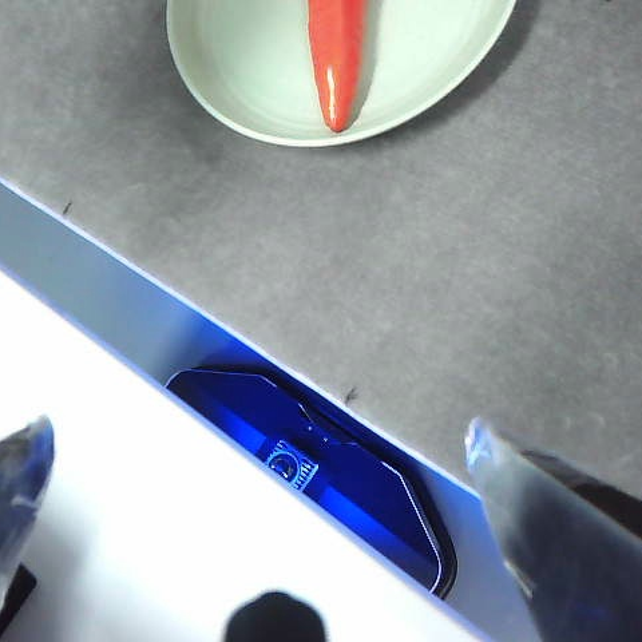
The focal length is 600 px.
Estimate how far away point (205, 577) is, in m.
0.316
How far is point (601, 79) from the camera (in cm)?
30.5
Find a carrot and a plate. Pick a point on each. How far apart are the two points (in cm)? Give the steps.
Carrot: pixel (337, 20), depth ~ 32.2 cm
Plate: pixel (242, 56), depth ~ 37.2 cm
Offset in the image plane ~ 5.2 cm
Depth offset = 37.2 - 32.2 = 5.0 cm
Total distance = sqrt(offset in the image plane**2 + depth offset**2) = sqrt(5.2**2 + 5.0**2) = 7.2 cm
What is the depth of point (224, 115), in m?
0.345
